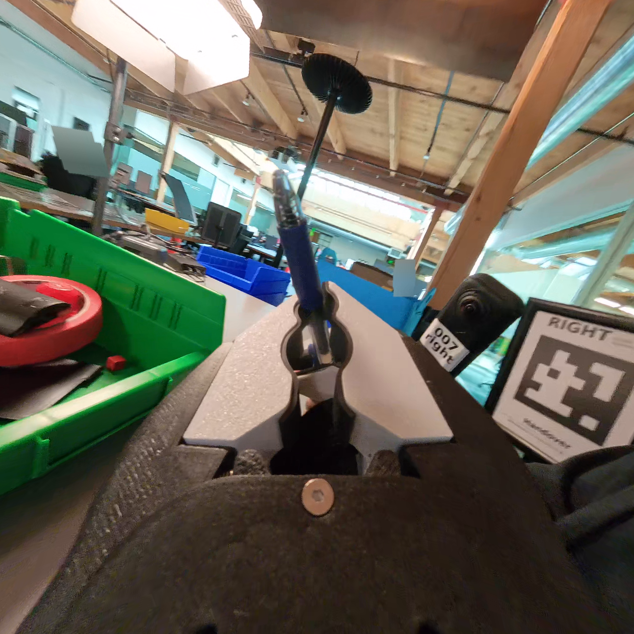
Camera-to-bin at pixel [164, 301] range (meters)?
That's 0.26 meters.
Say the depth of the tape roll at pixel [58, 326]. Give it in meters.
Roughly 0.21 meters from the viewpoint.
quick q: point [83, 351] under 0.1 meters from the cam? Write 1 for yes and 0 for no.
0
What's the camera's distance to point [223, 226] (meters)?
About 2.09 meters from the camera.
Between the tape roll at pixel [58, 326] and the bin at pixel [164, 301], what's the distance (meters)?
Straight line: 0.08 meters.
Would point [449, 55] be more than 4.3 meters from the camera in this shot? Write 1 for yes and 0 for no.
0
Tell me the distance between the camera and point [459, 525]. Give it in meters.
Around 0.05 meters.
